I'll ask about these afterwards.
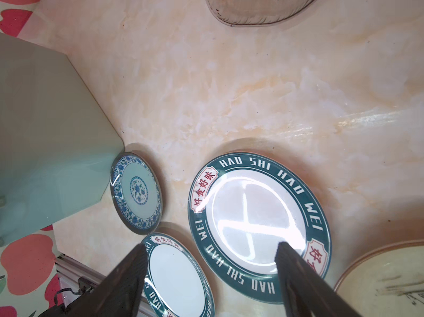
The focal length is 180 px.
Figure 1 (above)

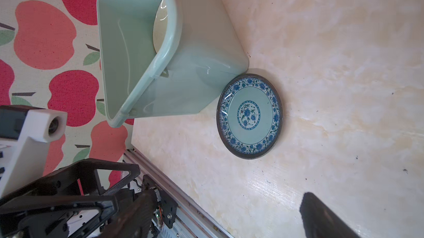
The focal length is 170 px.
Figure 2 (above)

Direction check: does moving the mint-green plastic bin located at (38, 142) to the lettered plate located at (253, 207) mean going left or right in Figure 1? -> Right
